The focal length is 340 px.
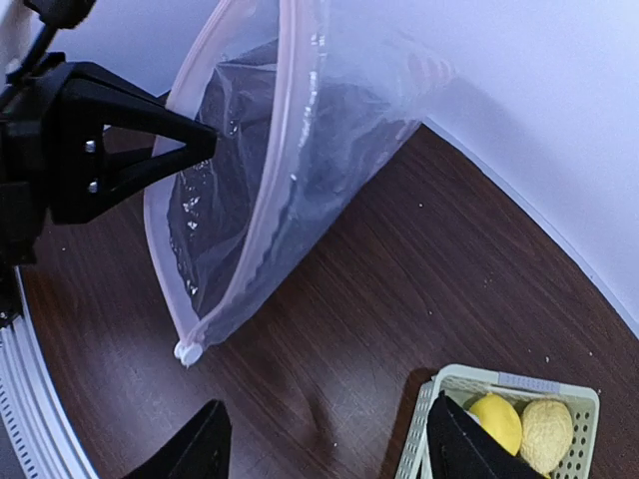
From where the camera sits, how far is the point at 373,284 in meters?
0.411

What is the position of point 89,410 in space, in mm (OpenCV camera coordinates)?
(-297, 219, 317)

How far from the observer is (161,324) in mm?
378

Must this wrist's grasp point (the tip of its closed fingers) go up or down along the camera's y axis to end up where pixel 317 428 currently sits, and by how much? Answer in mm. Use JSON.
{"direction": "down", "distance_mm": 155}

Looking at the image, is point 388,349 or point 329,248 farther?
point 329,248

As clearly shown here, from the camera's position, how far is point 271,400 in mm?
344

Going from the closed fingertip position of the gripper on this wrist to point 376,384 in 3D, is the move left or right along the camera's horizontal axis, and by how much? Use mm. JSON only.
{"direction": "right", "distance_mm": 58}

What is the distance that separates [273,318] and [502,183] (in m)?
0.411

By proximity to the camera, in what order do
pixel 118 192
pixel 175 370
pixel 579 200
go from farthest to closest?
1. pixel 579 200
2. pixel 175 370
3. pixel 118 192

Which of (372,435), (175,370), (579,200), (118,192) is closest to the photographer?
(118,192)

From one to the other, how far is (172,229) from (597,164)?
1.618ft

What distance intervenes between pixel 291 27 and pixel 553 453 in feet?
1.393

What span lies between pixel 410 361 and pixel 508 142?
355 millimetres

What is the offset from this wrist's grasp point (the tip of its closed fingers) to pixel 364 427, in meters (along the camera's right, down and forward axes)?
(0.043, 0.155, 0.239)

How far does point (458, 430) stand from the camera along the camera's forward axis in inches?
2.72

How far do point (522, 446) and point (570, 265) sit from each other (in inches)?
11.27

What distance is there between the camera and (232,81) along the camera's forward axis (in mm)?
152

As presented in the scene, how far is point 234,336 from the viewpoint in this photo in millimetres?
376

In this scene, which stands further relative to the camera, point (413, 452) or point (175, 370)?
point (175, 370)

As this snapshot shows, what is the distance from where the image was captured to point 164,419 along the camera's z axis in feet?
1.063

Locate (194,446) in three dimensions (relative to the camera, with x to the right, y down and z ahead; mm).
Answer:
(-31, 50, 66)

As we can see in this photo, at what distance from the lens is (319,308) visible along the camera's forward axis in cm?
39.5

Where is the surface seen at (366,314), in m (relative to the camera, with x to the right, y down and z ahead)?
(0.050, 0.092, 0.394)

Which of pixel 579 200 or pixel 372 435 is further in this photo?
pixel 579 200

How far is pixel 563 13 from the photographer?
271mm

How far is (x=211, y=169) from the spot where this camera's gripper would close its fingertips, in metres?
0.138

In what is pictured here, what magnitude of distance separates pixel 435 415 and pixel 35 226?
16.5 cm
